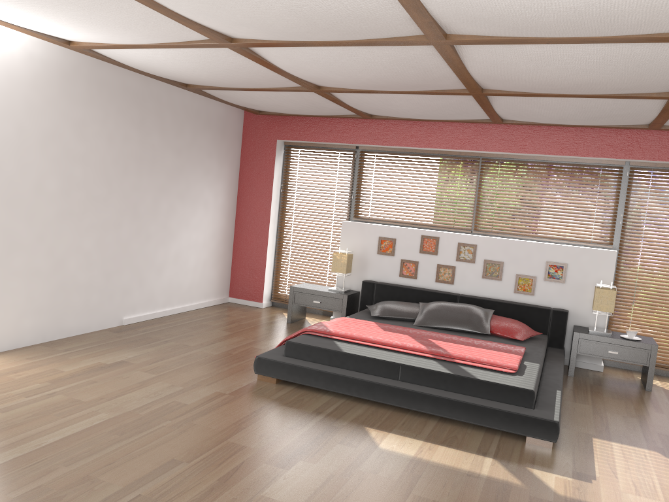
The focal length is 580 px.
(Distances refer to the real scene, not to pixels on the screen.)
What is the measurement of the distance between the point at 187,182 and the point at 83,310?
1857 mm

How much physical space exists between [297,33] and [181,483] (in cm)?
246

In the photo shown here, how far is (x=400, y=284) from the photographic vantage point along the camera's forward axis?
649 cm

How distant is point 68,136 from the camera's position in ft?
15.9

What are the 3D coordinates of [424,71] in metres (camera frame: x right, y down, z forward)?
(0.61, -1.22, 3.94)

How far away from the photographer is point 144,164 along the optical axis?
18.8ft

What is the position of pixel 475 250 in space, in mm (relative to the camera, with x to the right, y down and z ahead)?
(1495, -10, 6153)

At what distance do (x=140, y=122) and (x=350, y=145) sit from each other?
245 cm

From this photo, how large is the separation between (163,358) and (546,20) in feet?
12.2

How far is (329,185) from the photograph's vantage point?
7.06 meters

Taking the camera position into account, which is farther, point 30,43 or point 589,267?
point 589,267

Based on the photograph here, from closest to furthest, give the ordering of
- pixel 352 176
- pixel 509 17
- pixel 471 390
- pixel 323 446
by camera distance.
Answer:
pixel 509 17
pixel 323 446
pixel 471 390
pixel 352 176

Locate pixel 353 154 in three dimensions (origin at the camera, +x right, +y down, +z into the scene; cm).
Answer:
(22, -115, 694)

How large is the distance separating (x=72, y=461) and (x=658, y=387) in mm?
4944

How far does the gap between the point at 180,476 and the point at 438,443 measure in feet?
5.13

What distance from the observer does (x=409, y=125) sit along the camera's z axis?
6480 millimetres

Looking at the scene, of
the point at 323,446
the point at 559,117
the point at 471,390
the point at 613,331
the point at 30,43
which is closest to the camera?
the point at 323,446

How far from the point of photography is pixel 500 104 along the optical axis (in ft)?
16.1

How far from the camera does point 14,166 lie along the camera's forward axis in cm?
441

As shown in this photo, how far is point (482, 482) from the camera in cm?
309

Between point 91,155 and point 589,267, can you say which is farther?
point 589,267

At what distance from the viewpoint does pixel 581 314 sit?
19.0 ft

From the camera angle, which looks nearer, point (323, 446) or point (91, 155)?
point (323, 446)
